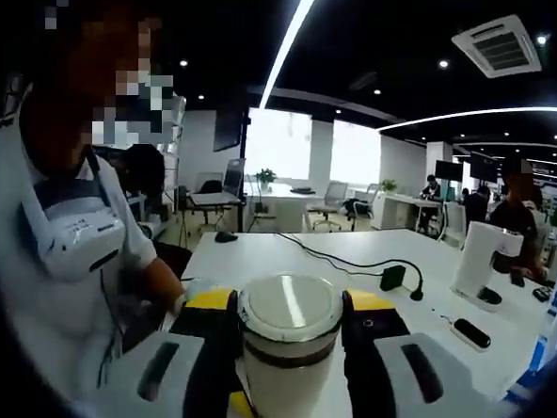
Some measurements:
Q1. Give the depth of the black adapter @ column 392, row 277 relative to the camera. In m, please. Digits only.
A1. 0.459

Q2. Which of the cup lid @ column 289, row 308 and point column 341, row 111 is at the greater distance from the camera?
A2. point column 341, row 111

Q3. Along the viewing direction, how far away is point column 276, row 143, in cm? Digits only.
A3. 485.2

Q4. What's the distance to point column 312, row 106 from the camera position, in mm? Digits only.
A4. 4663

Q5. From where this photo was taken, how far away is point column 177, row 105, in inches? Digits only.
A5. 113.6

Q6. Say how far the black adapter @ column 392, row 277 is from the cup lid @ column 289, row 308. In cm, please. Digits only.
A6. 49.8

